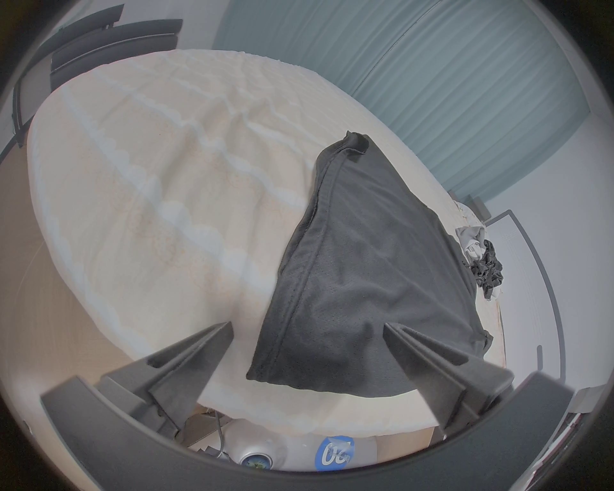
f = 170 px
Of the surface at (313, 129) and the surface at (233, 242), which lies nearer to the camera?
surface at (233, 242)

Between the surface at (312, 101) and the surface at (425, 247), what's the distance in millimetres? Just the number.
425

Is the surface at (413, 115) more in the foreground than the surface at (192, 113)? Return a boolean.
False

whats closer to the camera the surface at (425, 247) or the surface at (312, 101)
surface at (425, 247)

how far the surface at (313, 129) from the surface at (192, 113)
Report lengths in millimetres. Just the number.
185

Estimate how far from the lens the surface at (173, 339) is. Report lengths in millimetres. Just the number.
63

